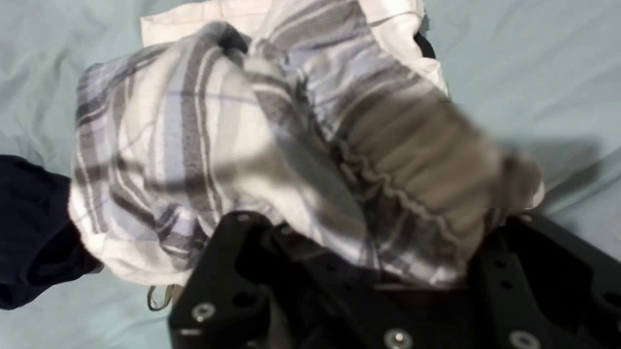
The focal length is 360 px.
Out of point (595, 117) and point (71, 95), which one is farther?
point (71, 95)

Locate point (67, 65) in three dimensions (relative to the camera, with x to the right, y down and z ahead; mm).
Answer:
(-296, -133, 429)

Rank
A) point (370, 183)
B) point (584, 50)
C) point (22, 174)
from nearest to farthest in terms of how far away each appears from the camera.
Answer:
point (370, 183)
point (584, 50)
point (22, 174)

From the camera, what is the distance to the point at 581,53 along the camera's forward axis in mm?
356

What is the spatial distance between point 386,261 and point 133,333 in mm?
495

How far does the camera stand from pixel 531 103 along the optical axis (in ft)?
1.21

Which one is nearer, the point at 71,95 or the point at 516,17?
the point at 516,17

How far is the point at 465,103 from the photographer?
37.9 centimetres

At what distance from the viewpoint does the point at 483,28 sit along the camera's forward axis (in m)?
0.37

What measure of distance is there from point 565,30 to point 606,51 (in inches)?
1.76

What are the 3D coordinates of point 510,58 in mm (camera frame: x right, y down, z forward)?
(203, -120, 366)

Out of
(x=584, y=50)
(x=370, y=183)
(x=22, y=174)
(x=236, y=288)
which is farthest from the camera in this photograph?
(x=22, y=174)

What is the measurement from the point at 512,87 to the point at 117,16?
448 millimetres

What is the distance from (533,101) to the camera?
0.37 m

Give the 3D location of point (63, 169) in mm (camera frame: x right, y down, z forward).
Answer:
(-315, -8, 451)

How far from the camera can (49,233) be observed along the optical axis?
39.7cm

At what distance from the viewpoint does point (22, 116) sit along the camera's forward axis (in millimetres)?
446

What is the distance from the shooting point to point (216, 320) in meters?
0.08

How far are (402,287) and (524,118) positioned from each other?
0.36 m

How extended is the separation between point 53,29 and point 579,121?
0.60 metres

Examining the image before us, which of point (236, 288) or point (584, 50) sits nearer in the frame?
point (236, 288)

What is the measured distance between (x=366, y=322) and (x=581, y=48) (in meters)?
0.41

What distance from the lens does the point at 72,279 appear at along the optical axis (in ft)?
1.44
